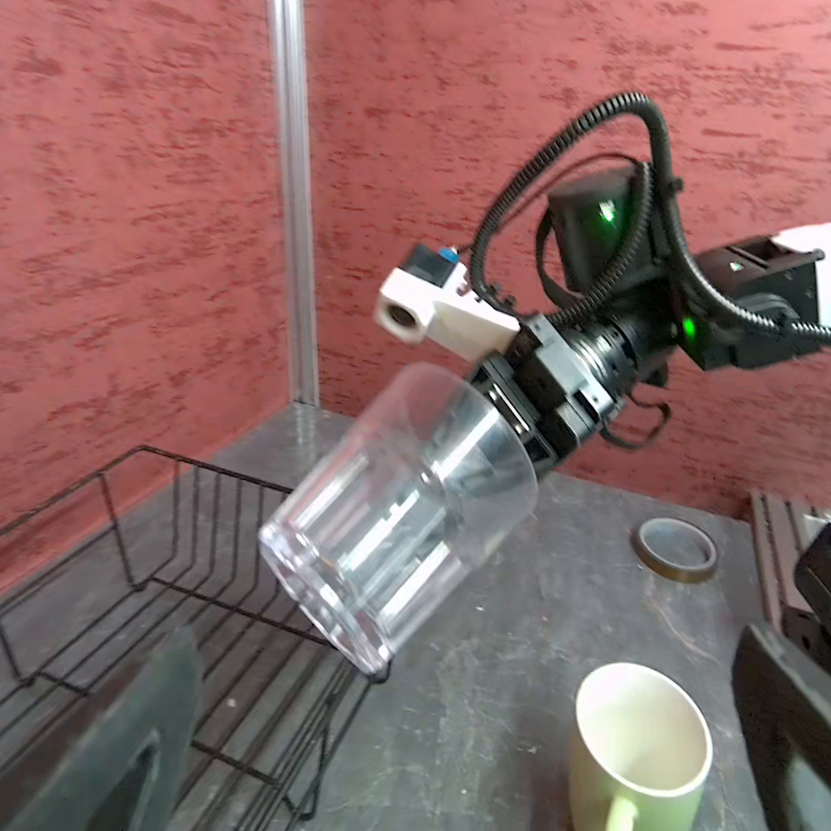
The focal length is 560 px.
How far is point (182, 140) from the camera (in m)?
0.693
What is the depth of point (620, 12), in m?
0.675
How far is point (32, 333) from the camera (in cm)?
55.9
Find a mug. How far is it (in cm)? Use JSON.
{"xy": [644, 742], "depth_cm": 38.0}
